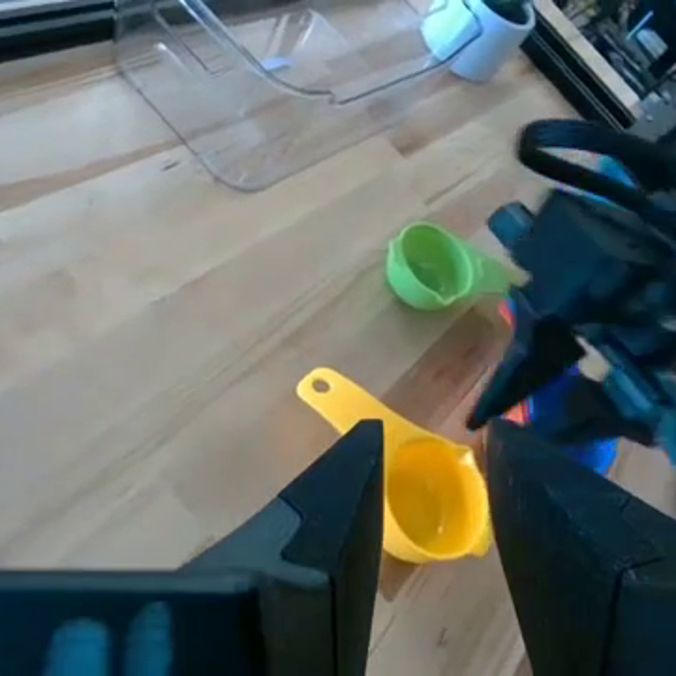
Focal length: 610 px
Which thirds line would the green cup located at (440, 271) have to cross the centre of the frame to reach: right or left?
left
If the robot finishes with the handle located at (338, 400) and moves on to the green cup located at (440, 271), is its sideways motion in the image to the left or right?
right
